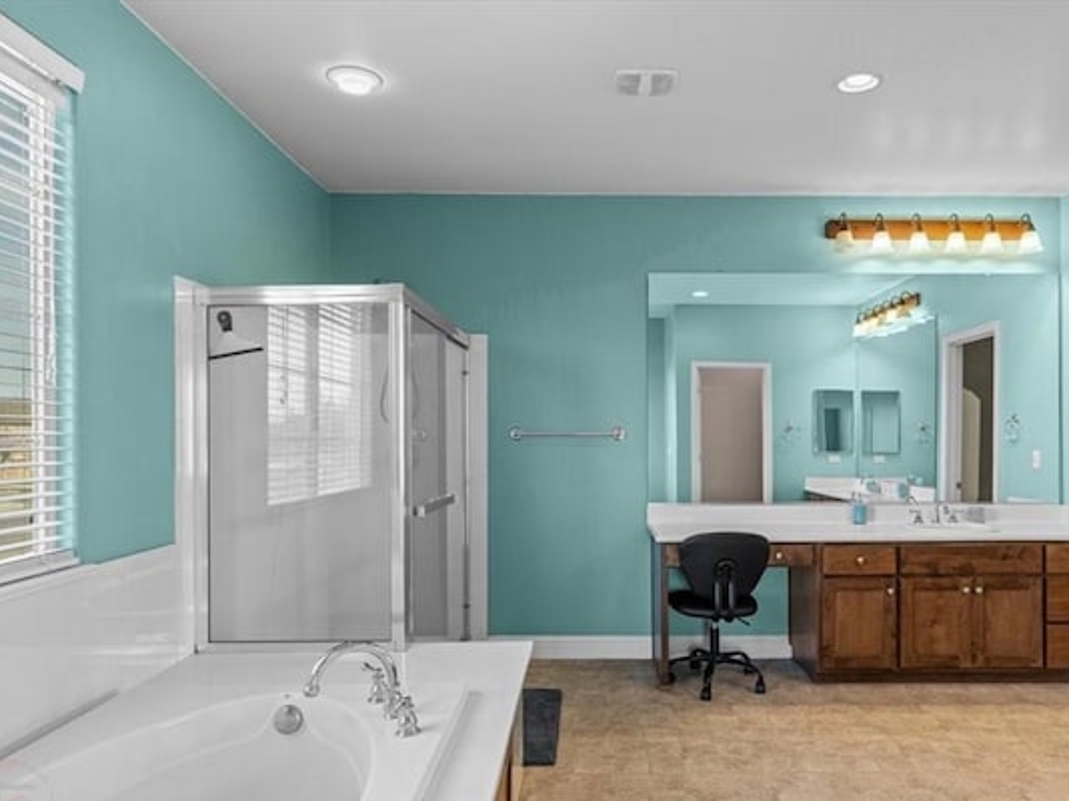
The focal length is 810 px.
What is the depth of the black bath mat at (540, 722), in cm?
348.6
